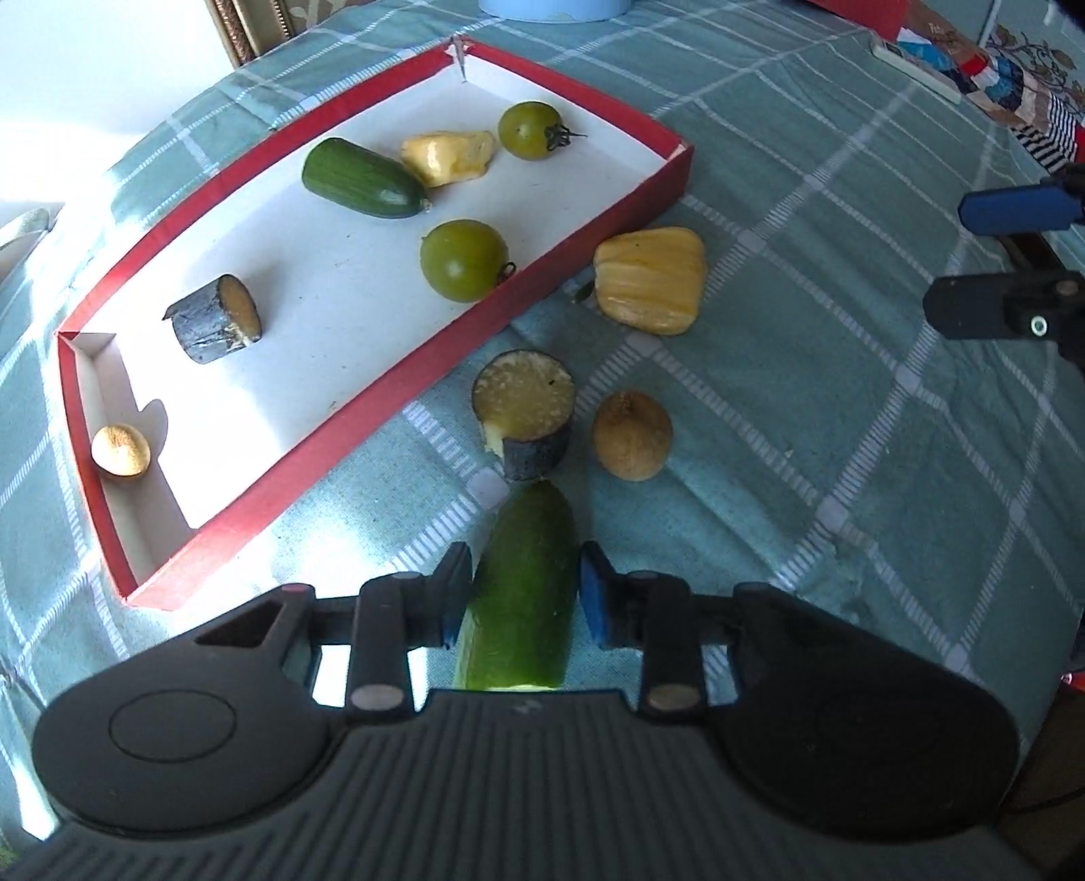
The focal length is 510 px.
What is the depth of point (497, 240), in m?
0.193
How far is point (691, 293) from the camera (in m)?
0.193
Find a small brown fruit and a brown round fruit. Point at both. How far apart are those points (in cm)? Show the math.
Small brown fruit: pixel (121, 451), depth ≈ 17.0 cm
Brown round fruit: pixel (633, 436), depth ≈ 16.5 cm
Gap in the image plane ≈ 21.3 cm
Depth gap = 17.0 - 16.5 = 0.5 cm
Straight-line distance = sqrt(gap in the image plane^2 + depth gap^2) = sqrt(21.3^2 + 0.5^2) = 21.3 cm
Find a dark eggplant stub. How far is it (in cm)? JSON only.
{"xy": [525, 413], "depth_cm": 16.0}
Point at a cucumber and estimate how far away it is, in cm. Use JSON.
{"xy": [359, 178], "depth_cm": 21.5}
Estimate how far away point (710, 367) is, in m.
0.200
